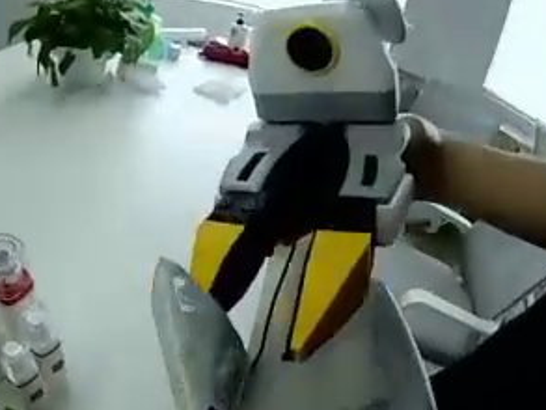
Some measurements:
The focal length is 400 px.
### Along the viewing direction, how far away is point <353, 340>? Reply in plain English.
Point <353, 340> appears at a camera distance of 0.337 m.

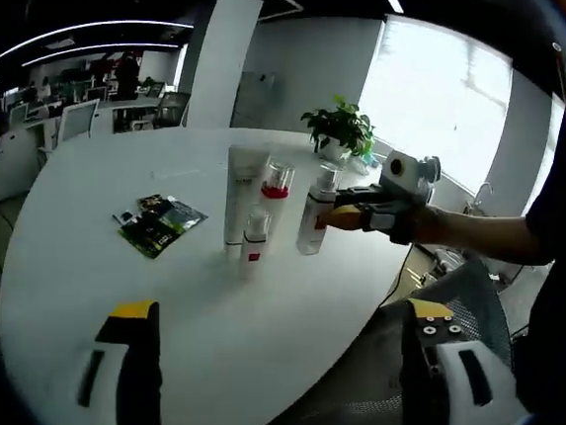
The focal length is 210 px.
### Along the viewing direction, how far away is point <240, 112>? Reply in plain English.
Point <240, 112> appears at a camera distance of 3.513 m.

